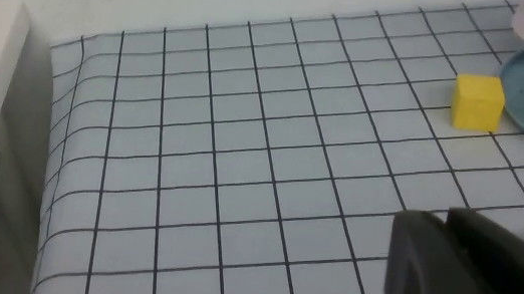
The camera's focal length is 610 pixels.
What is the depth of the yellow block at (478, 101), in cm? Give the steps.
Actual size: about 5.0 cm
Endpoints: (475, 130), (481, 76)
Size in pixels = sqrt((481 - 475)^2 + (130 - 76)^2) = 54 px
Distance from the camera = focal length * actual size / size in pixels = 610 * 5.0 / 54 = 56.5 cm
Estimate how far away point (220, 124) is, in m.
0.597
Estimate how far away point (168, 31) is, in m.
0.739
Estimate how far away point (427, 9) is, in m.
0.742
